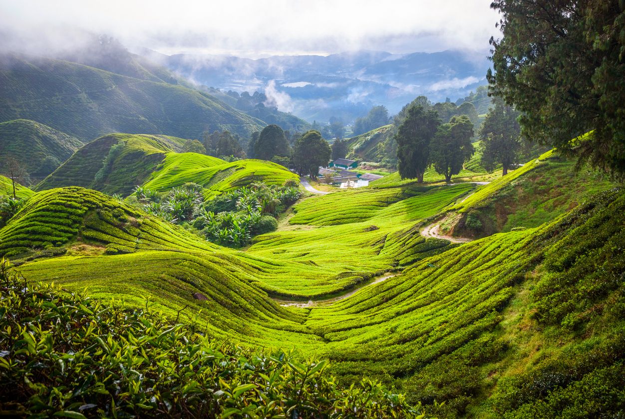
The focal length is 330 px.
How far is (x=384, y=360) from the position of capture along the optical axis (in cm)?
1532

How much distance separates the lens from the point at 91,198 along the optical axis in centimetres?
3309

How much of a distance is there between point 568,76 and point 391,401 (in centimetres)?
1792

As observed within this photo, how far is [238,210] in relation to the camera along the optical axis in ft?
239

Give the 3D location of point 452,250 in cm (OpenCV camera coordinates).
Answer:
(1145, 333, 2730)

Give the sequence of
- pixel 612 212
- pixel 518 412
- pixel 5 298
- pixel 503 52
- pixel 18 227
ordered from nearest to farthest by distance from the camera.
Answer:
pixel 5 298, pixel 518 412, pixel 612 212, pixel 503 52, pixel 18 227

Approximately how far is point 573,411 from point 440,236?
29043 mm

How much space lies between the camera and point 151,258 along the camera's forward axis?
23.4 metres

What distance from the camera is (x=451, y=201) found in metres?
52.5

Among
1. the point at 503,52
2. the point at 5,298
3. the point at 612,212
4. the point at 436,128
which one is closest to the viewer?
the point at 5,298

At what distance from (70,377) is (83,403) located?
0.54 metres

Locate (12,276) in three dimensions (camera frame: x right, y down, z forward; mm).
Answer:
(-6975, 1562, 7766)

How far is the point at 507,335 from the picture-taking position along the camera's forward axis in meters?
13.1

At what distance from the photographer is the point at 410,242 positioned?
37.6 m

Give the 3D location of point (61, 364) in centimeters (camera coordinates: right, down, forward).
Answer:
(-337, 208, 448)

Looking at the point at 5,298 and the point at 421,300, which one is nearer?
the point at 5,298

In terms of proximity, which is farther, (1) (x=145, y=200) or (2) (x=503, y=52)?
(1) (x=145, y=200)

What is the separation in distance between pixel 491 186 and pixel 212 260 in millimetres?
36519

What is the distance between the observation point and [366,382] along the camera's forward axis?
12961 mm

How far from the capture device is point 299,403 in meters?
5.18

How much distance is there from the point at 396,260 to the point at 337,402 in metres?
31.0

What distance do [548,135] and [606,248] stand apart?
9212 mm

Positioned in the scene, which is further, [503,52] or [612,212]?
[503,52]
